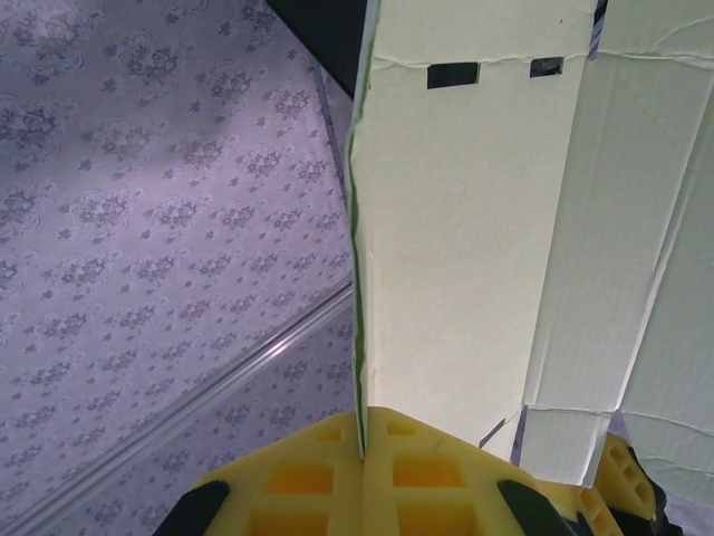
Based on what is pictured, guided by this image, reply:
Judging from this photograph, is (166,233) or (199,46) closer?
(199,46)

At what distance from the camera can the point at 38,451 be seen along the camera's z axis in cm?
66.5

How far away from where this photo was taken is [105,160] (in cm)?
46.0

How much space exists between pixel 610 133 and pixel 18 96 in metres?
0.46

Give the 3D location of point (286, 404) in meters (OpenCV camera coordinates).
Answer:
(-0.133, 0.251, 0.801)

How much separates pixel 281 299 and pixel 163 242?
0.914ft

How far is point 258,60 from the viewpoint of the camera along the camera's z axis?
1.619 ft

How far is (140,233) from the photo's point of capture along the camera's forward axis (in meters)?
0.54

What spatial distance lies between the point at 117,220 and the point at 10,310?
0.16 meters

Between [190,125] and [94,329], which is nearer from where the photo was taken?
[190,125]

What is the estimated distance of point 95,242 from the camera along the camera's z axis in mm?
511

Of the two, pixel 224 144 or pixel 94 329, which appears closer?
pixel 224 144

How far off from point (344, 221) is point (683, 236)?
2.095 feet

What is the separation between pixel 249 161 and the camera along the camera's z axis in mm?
572

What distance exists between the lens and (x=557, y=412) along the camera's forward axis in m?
0.20

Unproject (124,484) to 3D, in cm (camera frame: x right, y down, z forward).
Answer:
(-41.5, 38.1, 76.3)

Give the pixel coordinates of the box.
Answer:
(469, 225)

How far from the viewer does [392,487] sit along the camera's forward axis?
0.06 metres
